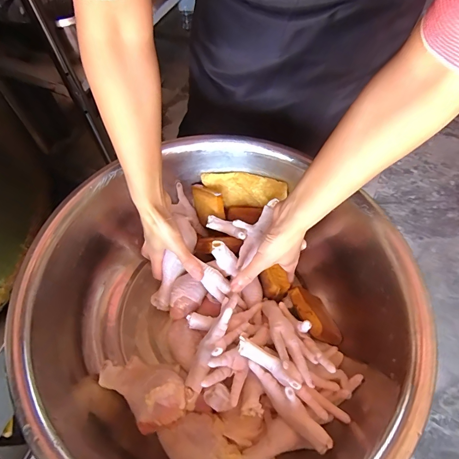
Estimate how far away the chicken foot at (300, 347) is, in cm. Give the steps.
Edge pixels: (270, 300), (330, 372)
Physical span ≈ 11.3 cm
Span in pixels = √((330 − 270)² + (372 − 300)²) = 94 px
Focal length ≈ 330 px
Distance = focal length × physical span / span in pixels = 330 × 11.3 / 94 = 39.7 cm
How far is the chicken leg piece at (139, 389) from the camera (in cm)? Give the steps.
Edge pixels: (109, 360), (165, 425)
Physical span ≈ 10.2 cm
Span in pixels = √((165 − 109)² + (425 − 360)²) = 86 px
Distance = focal length × physical span / span in pixels = 330 × 10.2 / 86 = 39.1 cm
